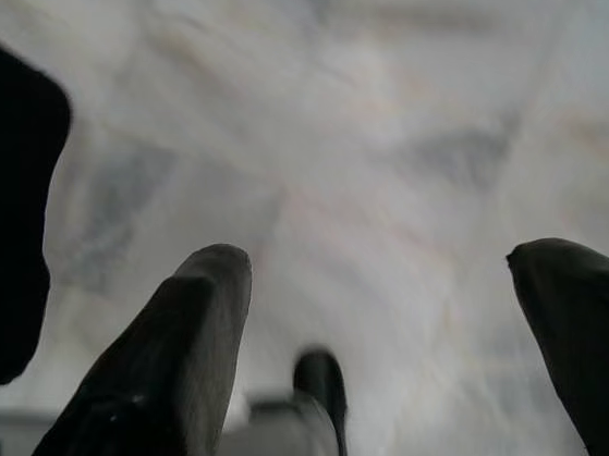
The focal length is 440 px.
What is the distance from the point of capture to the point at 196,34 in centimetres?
67.0

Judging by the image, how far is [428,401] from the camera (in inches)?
23.95

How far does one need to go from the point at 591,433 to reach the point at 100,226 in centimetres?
71.2

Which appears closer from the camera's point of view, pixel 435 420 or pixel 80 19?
pixel 435 420

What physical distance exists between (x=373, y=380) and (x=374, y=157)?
319mm

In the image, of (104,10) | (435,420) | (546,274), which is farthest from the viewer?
(104,10)

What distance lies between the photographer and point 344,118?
63.2 cm

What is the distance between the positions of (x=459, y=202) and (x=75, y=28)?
0.729 m

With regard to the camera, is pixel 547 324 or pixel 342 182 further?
pixel 342 182

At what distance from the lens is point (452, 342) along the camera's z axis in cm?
61.1

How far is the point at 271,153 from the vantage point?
25.49 inches

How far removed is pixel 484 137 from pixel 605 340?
1.983ft

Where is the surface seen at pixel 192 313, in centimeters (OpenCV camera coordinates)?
(-1.7, 1.3, 6.8)

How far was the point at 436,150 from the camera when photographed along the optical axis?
0.619 m

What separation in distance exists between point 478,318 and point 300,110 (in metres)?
0.391

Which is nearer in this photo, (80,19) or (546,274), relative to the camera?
(546,274)

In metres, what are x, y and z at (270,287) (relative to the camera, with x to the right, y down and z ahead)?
(-0.050, 0.088, 0.648)

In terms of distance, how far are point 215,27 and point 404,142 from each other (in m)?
0.336

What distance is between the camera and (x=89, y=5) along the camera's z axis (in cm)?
77.1

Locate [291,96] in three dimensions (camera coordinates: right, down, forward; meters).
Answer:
(-0.020, -0.195, 0.640)

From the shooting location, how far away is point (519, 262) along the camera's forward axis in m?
0.099

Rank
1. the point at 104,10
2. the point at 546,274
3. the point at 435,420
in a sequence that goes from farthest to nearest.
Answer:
1. the point at 104,10
2. the point at 435,420
3. the point at 546,274

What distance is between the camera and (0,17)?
82.7 centimetres
